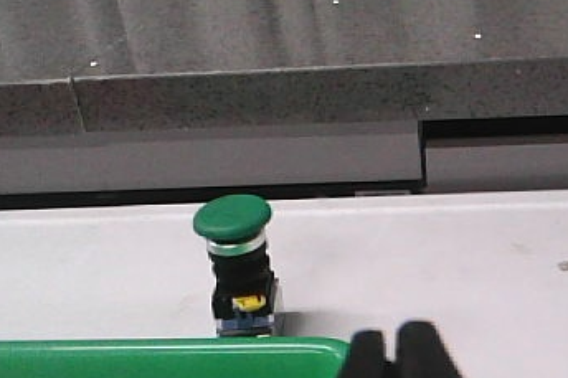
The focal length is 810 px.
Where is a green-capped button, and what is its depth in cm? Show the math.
Position in the image: (236, 264)
Opposite edges: (231, 195), (240, 335)
Apparent size = √((240 − 231)² + (335 − 195)²) = 140 px
True size ≈ 6.9 cm
Depth = focal length × true size ÷ apparent size = 810 × 6.9 ÷ 140 = 39.9 cm
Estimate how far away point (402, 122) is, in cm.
54.1
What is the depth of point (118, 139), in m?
0.556
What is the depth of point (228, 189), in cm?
57.9
